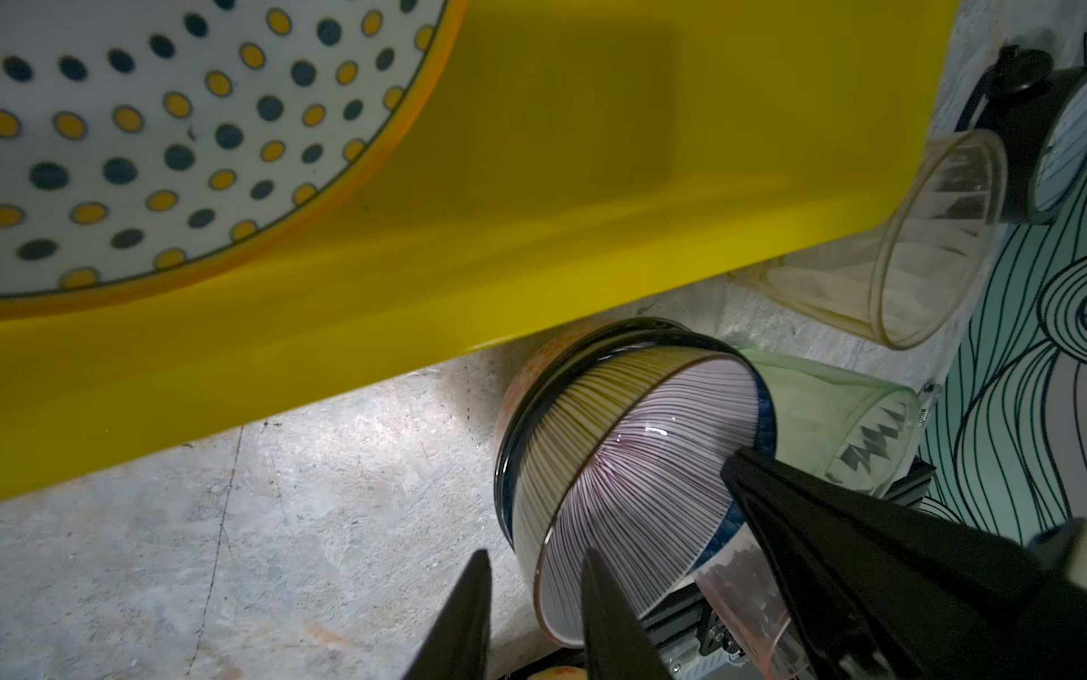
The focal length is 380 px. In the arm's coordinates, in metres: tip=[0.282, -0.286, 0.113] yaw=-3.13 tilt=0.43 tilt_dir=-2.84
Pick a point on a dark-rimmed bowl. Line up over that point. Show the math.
Dark-rimmed bowl: at (507, 435)
Where the gripper would land: (442, 389)
Gap right in the image ≈ 0.012 m
Gap up in the image ≈ 0.006 m (measured parallel to the ground, though from here the point appears below the landing spot)
Image right, in the arm's axes = (cos(yaw), sin(yaw)) = (cos(-3.13), sin(-3.13)) = (-1.000, -0.012)
Image up, in the arm's axes = (-sin(yaw), cos(yaw)) = (0.012, -1.000)
Move = gap right × image right + gap up × image up = 0.012 × (-1.000, -0.012) + 0.006 × (0.012, -1.000) = (-0.012, -0.006) m
Target = tip + move = (0.282, -0.286) + (-0.012, -0.006) = (0.270, -0.292) m
Distance to move = √((-0.012)² + (-0.006)²) = 0.013 m
Already lined up (within 0.02 m)? 0.013 < 0.02, so yes
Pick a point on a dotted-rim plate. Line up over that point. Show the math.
Dotted-rim plate: at (176, 129)
Where the gripper would land: (442, 389)
Gap right in the image ≈ -0.065 m
Gap up in the image ≈ 0.096 m
Image right, in the arm's axes = (cos(yaw), sin(yaw)) = (cos(-3.13), sin(-3.13)) = (-1.000, -0.012)
Image up, in the arm's axes = (-sin(yaw), cos(yaw)) = (0.012, -1.000)
Move = gap right × image right + gap up × image up = -0.065 × (-1.000, -0.012) + 0.096 × (0.012, -1.000) = (0.066, -0.095) m
Target = tip + move = (0.282, -0.286) + (0.066, -0.095) = (0.348, -0.381) m
Distance to move = √(0.066² + (-0.095)²) = 0.116 m
Already lined up (within 0.02 m)? 0.116 ≥ 0.02, so no
